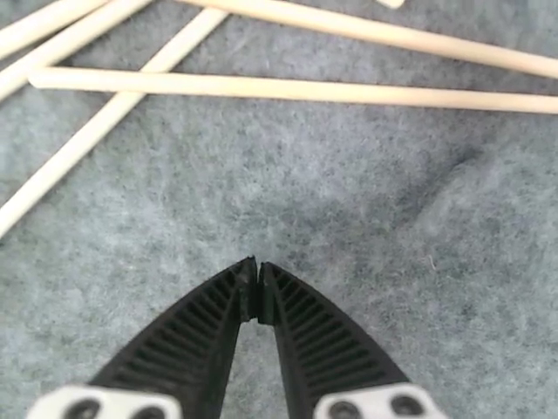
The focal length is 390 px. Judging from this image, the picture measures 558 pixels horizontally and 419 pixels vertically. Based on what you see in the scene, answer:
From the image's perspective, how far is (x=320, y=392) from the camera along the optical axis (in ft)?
0.263

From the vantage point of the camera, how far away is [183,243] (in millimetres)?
128

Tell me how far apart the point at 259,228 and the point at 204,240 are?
0.018m

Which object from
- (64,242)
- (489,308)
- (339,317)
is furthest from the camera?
(489,308)

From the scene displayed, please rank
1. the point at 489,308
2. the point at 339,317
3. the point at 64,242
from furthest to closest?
the point at 489,308 → the point at 64,242 → the point at 339,317

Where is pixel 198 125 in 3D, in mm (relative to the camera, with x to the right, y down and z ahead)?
(-24, -25, 124)

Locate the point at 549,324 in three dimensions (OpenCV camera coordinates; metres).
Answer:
(0.104, 0.045, 0.150)

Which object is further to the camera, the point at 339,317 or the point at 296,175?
the point at 296,175

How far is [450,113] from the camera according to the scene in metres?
0.135

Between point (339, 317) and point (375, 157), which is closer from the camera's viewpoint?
point (339, 317)

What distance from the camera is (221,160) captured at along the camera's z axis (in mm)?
127

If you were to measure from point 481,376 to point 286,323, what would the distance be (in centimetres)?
9.7

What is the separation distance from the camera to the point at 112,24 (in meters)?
0.113

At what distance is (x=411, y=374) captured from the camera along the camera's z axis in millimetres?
146

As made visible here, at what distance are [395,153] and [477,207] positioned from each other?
0.036 metres

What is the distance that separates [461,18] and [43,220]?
14.7 cm

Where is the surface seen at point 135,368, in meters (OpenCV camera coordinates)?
(-0.029, 0.034, 0.083)

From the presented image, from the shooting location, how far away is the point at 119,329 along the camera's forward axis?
13.0cm

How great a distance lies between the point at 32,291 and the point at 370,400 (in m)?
0.107

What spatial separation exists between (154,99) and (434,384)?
141 mm

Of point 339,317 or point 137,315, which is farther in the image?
point 137,315

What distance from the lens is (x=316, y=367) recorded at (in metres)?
0.087

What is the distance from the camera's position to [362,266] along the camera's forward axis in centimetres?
13.7
